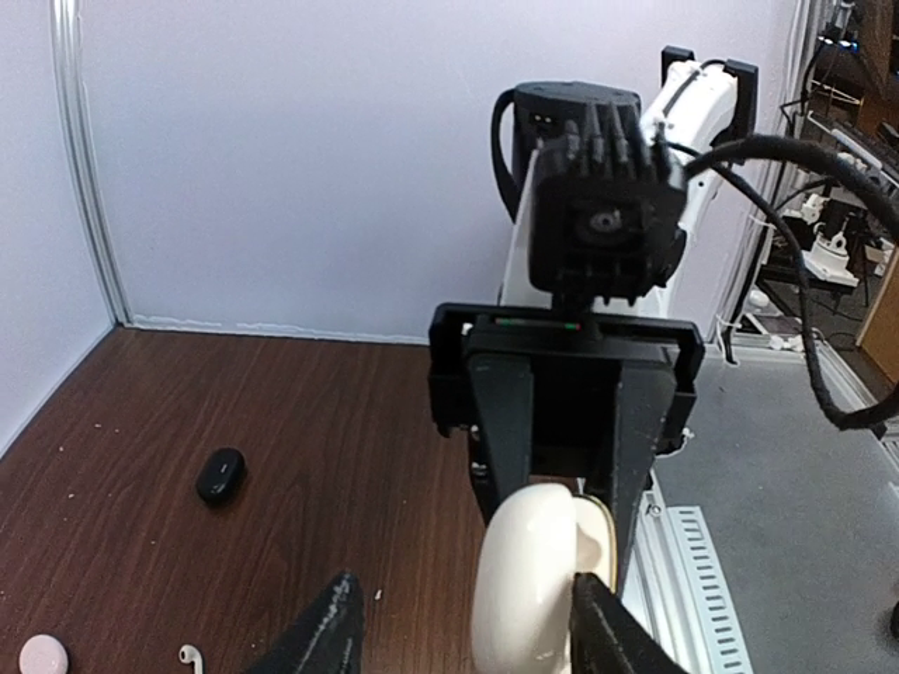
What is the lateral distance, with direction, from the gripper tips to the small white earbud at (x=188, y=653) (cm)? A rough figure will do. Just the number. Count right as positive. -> -22
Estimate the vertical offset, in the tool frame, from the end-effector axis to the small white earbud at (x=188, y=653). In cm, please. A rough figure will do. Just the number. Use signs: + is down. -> 24
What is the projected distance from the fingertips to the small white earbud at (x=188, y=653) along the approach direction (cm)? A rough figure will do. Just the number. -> 9
